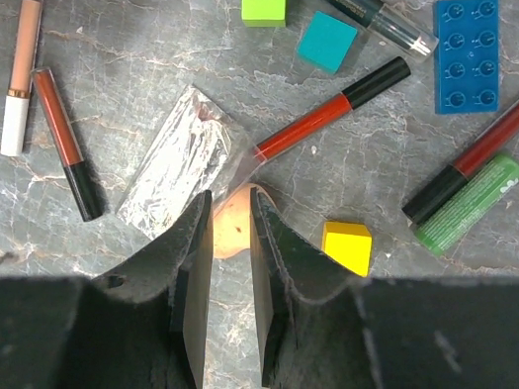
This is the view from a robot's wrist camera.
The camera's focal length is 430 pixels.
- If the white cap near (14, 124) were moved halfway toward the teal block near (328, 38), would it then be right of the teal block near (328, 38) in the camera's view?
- no
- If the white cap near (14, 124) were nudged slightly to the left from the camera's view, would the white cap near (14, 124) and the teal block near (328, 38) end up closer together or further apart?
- further apart
